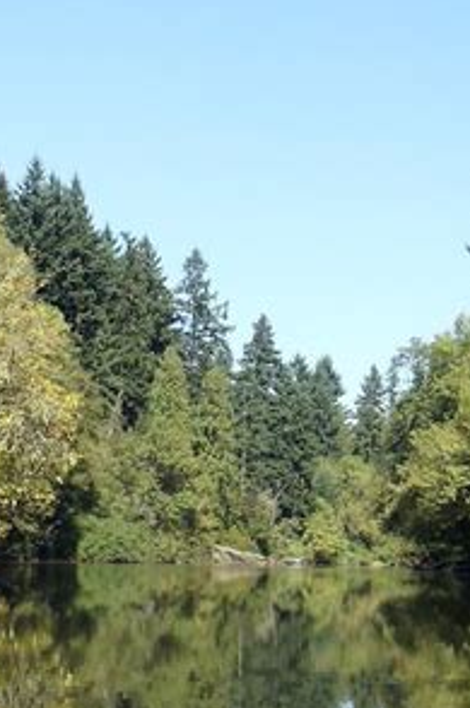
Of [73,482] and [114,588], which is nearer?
[114,588]

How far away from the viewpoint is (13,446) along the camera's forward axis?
136 ft

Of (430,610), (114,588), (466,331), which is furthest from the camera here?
(466,331)

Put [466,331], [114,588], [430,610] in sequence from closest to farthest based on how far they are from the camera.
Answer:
[430,610] < [114,588] < [466,331]

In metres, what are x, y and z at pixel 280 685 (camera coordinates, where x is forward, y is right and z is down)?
(20.61, 0.62, 4.52)

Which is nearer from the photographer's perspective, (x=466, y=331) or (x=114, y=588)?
(x=114, y=588)

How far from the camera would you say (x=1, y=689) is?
17762 millimetres

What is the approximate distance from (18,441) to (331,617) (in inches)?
409

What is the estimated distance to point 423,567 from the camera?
73641mm

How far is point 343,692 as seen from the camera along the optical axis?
19865 millimetres

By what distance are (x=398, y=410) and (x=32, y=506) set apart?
28092 mm

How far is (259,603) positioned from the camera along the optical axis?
43811 millimetres

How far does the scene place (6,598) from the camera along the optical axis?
3809cm

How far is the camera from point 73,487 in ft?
228

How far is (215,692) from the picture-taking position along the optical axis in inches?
760

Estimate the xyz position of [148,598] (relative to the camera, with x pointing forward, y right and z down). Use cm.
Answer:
(4340, -251, 705)

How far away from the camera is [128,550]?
252ft

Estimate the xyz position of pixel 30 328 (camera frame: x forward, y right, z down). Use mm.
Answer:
(43285, -5945, -735)

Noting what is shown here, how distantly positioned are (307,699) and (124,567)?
5329 centimetres

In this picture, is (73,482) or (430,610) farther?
(73,482)

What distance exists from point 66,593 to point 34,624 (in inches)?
558

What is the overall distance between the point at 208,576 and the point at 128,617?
3322 centimetres

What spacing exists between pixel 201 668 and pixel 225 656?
96.0 inches
